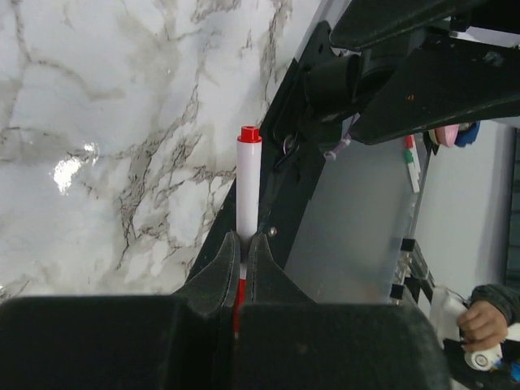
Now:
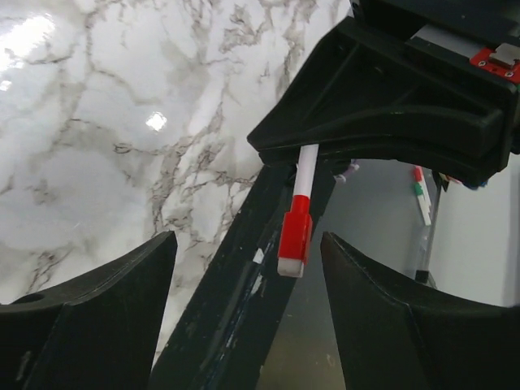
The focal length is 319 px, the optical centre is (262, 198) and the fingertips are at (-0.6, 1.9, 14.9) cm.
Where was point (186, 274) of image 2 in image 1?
[165, 284]
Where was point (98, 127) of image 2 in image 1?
[45, 134]
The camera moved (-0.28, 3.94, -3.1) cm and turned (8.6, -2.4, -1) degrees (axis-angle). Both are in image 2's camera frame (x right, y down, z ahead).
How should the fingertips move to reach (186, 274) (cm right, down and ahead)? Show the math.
Same point in image 1: (165, 284)
Lens distortion: small
Corrected for the turn = (165, 284) rotated by (-8.6, 2.4, 1) degrees = (173, 335)
Parallax in y = 335 - 274 = 61 px
Pixels from centre = 335 - 198 = 137 px
Depth = (focal length * move down - pixels from centre * move ahead) / parallax = (319 * 3.94 - 137 * (-3.1)) / 61 = (1256.86 - (-424.7)) / 61 = 1681.56 / 61 = 27.6 cm
Right of the camera = (x - centre x) * depth / focal length = (186 - 262) * 27.6 / 319 = -6.6 cm
Down from the camera = (y - centre y) * depth / focal length = (274 - 198) * 27.6 / 319 = 6.6 cm
From the fingertips = (right, down, depth) - fingertips = (-6.6, 6.6, 27.6) - (-0.6, 1.9, 14.9) = (-6.0, 4.7, 12.7) cm
Is that point where the fingertips would close? no
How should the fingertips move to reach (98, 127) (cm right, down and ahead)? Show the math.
Same point in image 1: (45, 134)
Lens distortion: small
Corrected for the turn = (45, 134) rotated by (-8.6, 2.4, 1) degrees = (69, 180)
Parallax in y = 180 - 127 = 53 px
Pixels from centre = 180 - 198 = -18 px
Depth = (focal length * move down - pixels from centre * move ahead) / parallax = (319 * 3.94 - (-18) * (-3.1)) / 53 = (1256.86 - 55.8) / 53 = 1201.06 / 53 = 22.7 cm
Right of the camera = (x - centre x) * depth / focal length = (98 - 262) * 22.7 / 319 = -11.7 cm
Down from the camera = (y - centre y) * depth / focal length = (127 - 198) * 22.7 / 319 = -5.1 cm
From the fingertips = (right, down, depth) - fingertips = (-11.7, -5.1, 22.7) - (-0.6, 1.9, 14.9) = (-11.1, -7.0, 7.8) cm
Is that point where the fingertips would close? no
